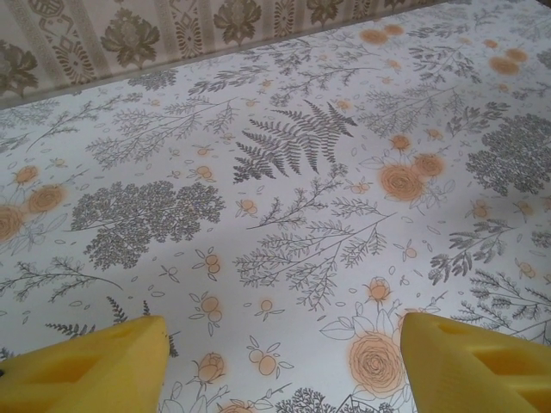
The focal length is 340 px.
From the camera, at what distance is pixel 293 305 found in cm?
25.9

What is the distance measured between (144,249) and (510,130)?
415mm

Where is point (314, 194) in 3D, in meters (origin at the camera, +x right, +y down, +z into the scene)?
(0.034, -0.012, 0.319)

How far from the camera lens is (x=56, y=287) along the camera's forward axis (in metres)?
0.256

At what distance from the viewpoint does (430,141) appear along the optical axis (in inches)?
14.47

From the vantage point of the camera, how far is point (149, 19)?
402 mm

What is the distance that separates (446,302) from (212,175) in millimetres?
233

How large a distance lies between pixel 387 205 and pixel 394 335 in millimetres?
120

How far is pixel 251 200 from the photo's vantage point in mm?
311

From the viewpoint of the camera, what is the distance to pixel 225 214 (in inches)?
11.87

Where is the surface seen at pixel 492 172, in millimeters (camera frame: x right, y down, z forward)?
(223, -36, 346)

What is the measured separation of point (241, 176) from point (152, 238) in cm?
10.0

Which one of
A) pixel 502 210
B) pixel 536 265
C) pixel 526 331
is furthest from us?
pixel 502 210

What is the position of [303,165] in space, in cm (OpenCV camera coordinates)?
(2.5, -4.2, 33.9)

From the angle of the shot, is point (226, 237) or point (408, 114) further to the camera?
point (408, 114)

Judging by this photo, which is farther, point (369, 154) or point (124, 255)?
point (369, 154)

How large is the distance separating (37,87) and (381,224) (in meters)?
0.428

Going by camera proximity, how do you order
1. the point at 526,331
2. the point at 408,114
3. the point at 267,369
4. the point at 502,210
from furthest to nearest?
the point at 408,114 → the point at 502,210 → the point at 526,331 → the point at 267,369

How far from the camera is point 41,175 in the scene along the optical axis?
1.034 ft

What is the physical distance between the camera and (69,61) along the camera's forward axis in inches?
15.59

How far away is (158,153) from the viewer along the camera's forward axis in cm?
33.8

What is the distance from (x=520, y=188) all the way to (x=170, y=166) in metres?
0.352

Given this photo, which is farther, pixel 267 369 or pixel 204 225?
pixel 204 225
